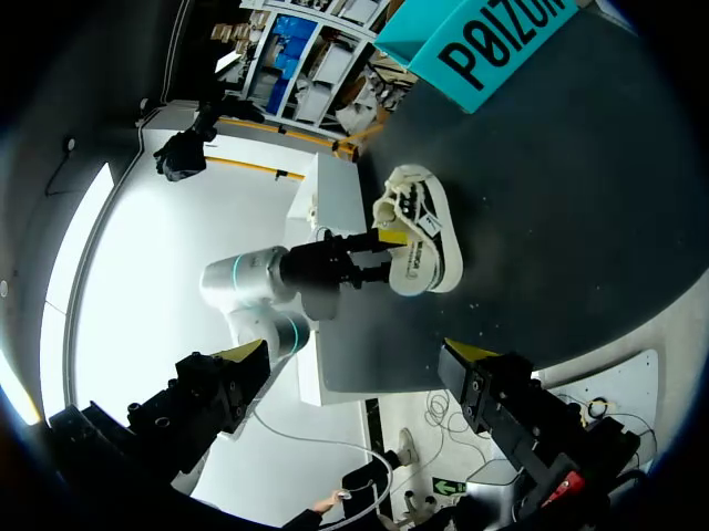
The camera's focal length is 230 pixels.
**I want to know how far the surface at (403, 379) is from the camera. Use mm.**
Around 409 millimeters.

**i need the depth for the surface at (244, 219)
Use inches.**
Around 69.1 inches.

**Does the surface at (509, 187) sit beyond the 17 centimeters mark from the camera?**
Yes.

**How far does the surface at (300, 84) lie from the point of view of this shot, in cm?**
Around 170.4 centimeters.

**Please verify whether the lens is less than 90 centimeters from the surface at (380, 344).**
Yes.

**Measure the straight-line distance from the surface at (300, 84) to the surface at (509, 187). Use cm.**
Around 226.5 centimeters.

